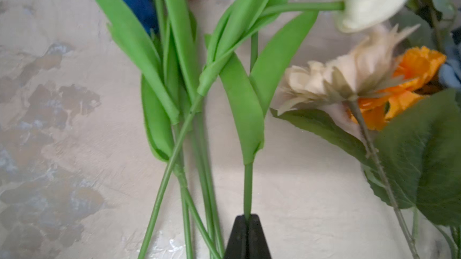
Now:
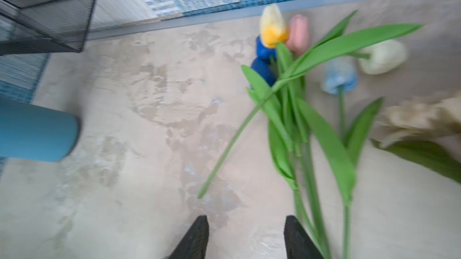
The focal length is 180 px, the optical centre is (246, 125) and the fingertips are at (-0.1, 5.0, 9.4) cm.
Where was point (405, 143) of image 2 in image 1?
[298, 111]
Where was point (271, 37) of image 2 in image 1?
out of view
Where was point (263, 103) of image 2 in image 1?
[132, 51]
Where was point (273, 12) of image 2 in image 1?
out of view
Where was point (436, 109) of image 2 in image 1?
[331, 69]
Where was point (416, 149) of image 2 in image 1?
[308, 117]
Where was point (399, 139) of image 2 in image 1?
[292, 107]
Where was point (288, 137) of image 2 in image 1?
[172, 105]
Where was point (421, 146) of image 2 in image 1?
[312, 113]
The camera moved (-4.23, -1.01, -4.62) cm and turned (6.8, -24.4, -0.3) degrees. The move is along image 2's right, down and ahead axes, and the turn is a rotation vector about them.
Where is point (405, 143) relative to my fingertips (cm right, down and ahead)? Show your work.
In image 1: (298, 111)
Lens distortion: small, but non-square pixels can throw off triangulation
Depth: about 16.9 cm
Right of the camera: about 15.0 cm
Down from the camera: about 1.5 cm
Offset = (right, down, depth) - fingertips = (15.0, 1.5, 16.9) - (-0.1, 5.0, 9.4) = (15.1, -3.5, 7.5) cm
Would the fingertips close on that exact spot? no
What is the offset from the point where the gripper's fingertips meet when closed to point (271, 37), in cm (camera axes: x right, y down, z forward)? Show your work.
In image 1: out of view, so can't triangulate
Depth: about 20.9 cm
Right of the camera: about 2.9 cm
Down from the camera: about -9.6 cm
Offset = (right, down, depth) - fingertips = (2.9, -9.6, 20.9) - (-0.1, 5.0, 9.4) = (3.0, -14.6, 11.5) cm
Would the fingertips close on that exact spot? no
